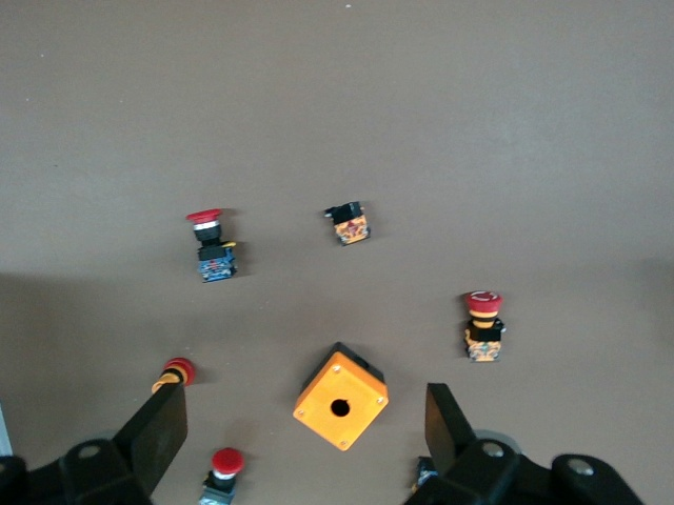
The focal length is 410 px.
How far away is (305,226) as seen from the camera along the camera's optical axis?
467 millimetres

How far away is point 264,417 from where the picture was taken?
0.510 m

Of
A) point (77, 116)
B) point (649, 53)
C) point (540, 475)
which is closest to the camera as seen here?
point (540, 475)

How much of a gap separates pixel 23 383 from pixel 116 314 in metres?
0.163

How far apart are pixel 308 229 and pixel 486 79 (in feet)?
0.821

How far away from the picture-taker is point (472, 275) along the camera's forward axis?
0.466m

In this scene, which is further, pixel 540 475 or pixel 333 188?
pixel 333 188

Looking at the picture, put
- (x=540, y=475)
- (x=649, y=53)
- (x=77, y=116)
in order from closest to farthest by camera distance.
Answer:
(x=540, y=475) → (x=649, y=53) → (x=77, y=116)

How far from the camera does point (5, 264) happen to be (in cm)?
49.3

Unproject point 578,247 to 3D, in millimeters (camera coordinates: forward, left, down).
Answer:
(455, -268, -11)

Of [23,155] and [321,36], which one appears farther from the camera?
[23,155]

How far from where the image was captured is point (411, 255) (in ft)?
1.528

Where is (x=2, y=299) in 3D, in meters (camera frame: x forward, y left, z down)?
(0.501, 0.418, 0.052)

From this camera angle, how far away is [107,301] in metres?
0.495

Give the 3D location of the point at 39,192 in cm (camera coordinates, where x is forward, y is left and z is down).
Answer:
(47.6, 35.4, -7.7)

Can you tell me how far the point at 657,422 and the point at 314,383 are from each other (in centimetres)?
41.5

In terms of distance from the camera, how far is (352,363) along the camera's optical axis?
1.489ft

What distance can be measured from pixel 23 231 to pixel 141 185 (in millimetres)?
160

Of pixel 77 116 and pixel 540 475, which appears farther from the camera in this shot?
pixel 77 116

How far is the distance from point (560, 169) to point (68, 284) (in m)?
0.588

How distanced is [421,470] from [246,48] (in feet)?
1.731

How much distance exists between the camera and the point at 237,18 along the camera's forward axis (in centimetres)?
43.2

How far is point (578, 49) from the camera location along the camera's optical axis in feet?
1.378
